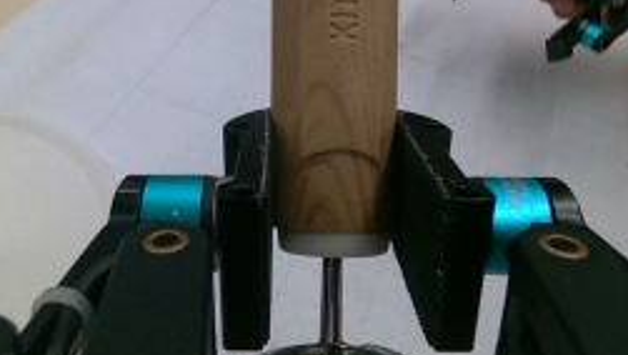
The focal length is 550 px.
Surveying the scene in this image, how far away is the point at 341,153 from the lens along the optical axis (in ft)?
0.318

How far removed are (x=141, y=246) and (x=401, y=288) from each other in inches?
10.25

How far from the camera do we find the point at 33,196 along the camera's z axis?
0.304 meters

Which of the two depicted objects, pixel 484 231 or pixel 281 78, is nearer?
pixel 484 231

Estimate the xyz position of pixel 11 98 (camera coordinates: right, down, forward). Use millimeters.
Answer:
(-209, -54, 359)

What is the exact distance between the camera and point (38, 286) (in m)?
0.273

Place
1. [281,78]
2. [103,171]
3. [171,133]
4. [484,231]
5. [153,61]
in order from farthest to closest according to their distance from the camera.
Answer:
[153,61] → [171,133] → [103,171] → [281,78] → [484,231]

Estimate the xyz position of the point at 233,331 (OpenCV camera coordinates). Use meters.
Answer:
(-0.012, 0.023, 0.085)

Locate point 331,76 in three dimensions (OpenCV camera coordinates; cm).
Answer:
(0.3, -1.8, 9.5)

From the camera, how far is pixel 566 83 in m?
0.456

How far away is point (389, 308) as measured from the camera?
306 mm

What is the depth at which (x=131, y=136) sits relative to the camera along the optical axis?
0.355 meters

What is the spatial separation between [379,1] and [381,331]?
0.232 m

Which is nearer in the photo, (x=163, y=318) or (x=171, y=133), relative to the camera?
(x=163, y=318)

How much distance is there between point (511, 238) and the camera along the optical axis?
0.081 metres

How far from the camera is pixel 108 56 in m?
0.401

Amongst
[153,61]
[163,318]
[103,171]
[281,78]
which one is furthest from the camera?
[153,61]

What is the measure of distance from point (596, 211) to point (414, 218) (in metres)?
0.330

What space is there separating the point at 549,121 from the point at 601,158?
45 mm

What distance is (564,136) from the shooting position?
0.416 metres

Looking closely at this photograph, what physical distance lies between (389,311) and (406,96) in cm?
17.9

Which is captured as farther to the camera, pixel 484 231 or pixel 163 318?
pixel 484 231

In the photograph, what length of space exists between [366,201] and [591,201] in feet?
1.085
